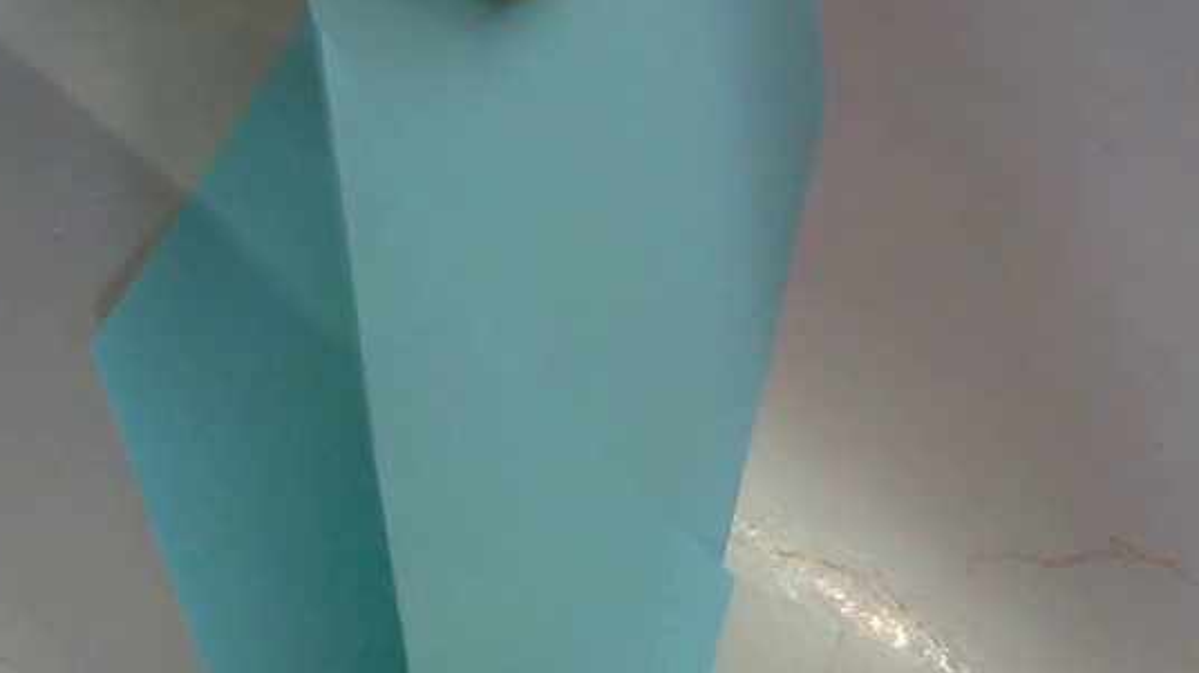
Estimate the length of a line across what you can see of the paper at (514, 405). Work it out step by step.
True span ≈ 9.9 cm
Endpoints: (109, 328), (744, 450)
Apparent span = √((744 − 109)² + (450 − 328)²) = 647 px
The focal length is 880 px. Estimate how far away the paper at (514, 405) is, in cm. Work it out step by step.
Distance from the camera = focal length × true span ÷ apparent span = 880 × 9.9 ÷ 647 = 13.5 cm
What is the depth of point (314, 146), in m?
0.149
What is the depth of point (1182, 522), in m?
0.150
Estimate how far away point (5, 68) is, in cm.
14.5
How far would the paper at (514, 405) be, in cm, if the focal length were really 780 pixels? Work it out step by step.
Distance from the camera = focal length × true span ÷ apparent span = 780 × 9.9 ÷ 647 = 11.9 cm
